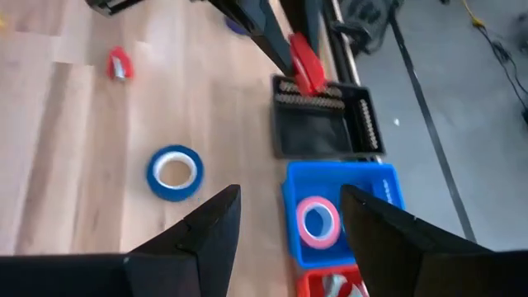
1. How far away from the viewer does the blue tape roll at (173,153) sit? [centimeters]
about 30 centimetres
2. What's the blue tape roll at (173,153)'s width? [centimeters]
about 6 centimetres
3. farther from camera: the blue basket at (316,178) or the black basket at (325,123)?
the black basket
